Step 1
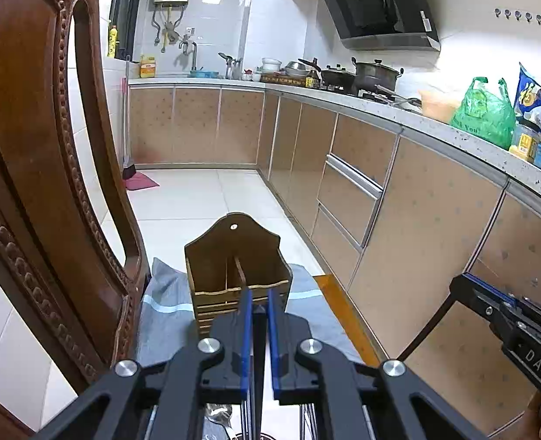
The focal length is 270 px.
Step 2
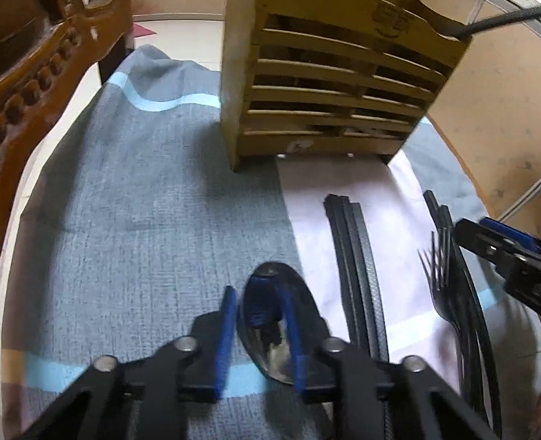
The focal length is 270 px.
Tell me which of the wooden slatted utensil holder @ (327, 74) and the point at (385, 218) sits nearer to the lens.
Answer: Of the two, the wooden slatted utensil holder @ (327, 74) and the point at (385, 218), the one nearest the camera is the wooden slatted utensil holder @ (327, 74).
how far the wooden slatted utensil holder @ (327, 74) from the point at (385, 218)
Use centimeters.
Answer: As the crow flies, the wooden slatted utensil holder @ (327, 74) to the point at (385, 218) is 10.6cm.
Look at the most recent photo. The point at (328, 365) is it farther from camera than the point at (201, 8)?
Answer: no
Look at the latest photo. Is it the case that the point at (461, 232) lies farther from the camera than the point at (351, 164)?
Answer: no
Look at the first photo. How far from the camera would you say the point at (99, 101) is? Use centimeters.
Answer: Relative to the camera, the point at (99, 101) sits at a depth of 29.3cm.
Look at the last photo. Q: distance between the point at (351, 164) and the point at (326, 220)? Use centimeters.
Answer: The Euclidean distance from the point at (351, 164) to the point at (326, 220) measures 6.1cm.
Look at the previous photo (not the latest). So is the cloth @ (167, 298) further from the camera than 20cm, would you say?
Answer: yes
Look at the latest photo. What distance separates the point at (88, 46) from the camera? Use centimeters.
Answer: Measured from the camera, the point at (88, 46) is 10.7cm away.
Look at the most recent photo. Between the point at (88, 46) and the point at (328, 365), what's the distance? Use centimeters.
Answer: A straight line from the point at (88, 46) to the point at (328, 365) would be 19.9cm long.
